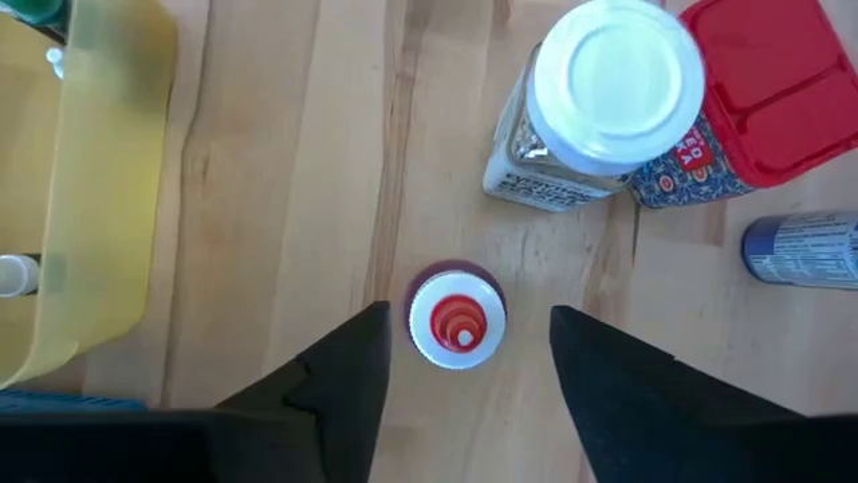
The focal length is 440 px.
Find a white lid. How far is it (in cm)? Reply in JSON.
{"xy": [597, 99], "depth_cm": 11.1}
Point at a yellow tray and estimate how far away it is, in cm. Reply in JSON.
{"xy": [81, 201], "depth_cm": 16.4}
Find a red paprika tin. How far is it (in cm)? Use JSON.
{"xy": [751, 94], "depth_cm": 13.8}
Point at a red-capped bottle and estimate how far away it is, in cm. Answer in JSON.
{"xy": [456, 318], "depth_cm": 11.6}
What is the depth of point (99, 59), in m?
0.167
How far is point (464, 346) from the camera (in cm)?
11.5
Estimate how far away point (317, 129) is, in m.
0.219
